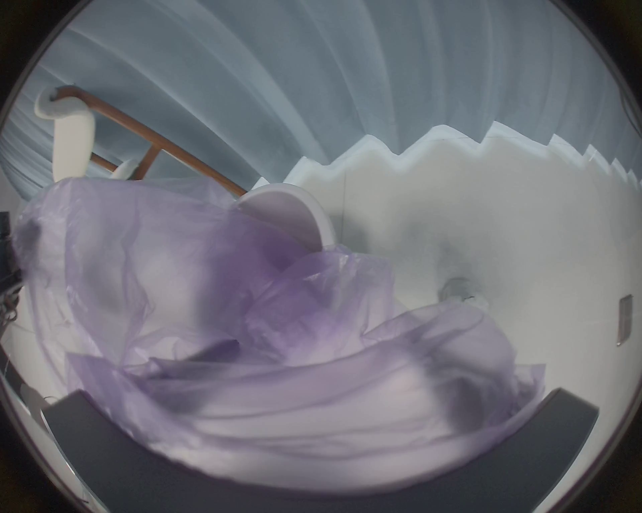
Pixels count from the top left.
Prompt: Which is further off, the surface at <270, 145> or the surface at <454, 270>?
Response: the surface at <270, 145>

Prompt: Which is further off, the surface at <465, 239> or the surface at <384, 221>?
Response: the surface at <384, 221>

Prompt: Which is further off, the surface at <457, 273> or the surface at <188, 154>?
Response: the surface at <188, 154>

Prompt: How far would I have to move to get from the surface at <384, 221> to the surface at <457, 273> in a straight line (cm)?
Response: ~18.6 centimetres

